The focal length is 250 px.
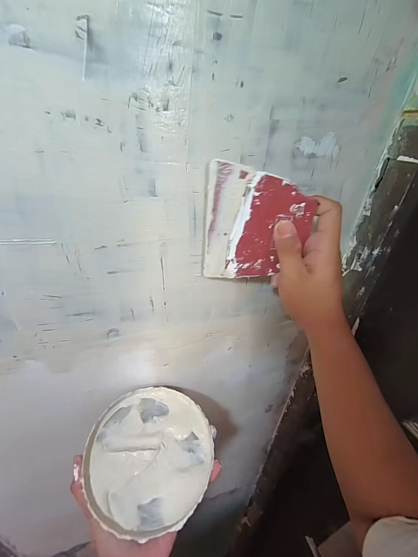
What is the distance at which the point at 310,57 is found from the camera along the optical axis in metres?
0.220

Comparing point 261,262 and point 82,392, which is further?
point 82,392

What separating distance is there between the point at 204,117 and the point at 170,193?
7.2 centimetres

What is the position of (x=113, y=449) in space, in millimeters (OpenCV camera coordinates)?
(-117, 208, 301)

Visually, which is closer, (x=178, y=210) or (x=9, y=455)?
(x=178, y=210)

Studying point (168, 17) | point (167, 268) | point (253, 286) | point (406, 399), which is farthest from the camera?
point (406, 399)

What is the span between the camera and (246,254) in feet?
0.896

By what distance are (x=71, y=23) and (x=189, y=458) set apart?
0.427 meters

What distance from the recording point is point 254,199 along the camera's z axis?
0.793 ft

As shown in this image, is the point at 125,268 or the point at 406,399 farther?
the point at 406,399

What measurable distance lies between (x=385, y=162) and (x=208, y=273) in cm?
25.2

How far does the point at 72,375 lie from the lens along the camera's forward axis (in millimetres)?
318

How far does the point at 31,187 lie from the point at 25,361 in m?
0.196

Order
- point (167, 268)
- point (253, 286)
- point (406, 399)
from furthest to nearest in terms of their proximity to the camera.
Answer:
point (406, 399)
point (253, 286)
point (167, 268)

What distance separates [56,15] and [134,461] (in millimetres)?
410

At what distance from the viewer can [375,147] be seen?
29.1 centimetres

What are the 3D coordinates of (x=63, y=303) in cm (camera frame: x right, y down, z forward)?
(-15.5, 2.7, 26.2)

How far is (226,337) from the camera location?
1.244 ft

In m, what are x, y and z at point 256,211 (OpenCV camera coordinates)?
(0.048, -0.067, 0.247)

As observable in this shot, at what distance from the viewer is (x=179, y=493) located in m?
0.284

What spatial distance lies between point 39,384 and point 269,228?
1.087 feet

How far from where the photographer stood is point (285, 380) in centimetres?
50.3

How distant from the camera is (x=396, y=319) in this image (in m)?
0.391
